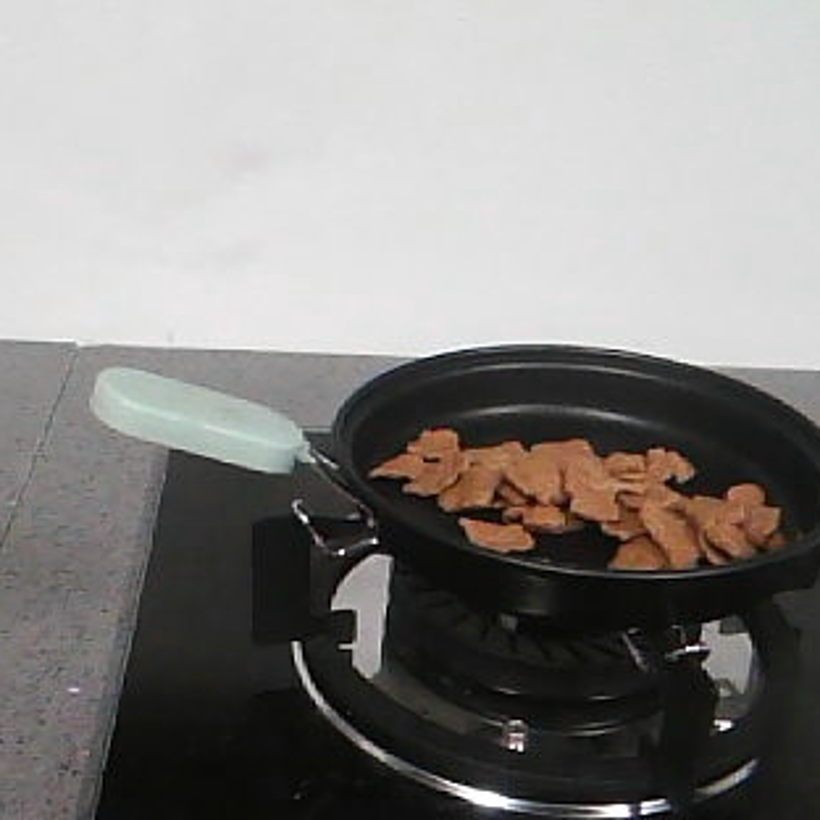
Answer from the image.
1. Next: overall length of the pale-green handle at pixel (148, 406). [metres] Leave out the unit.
0.065
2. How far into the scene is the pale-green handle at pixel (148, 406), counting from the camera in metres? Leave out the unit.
0.370
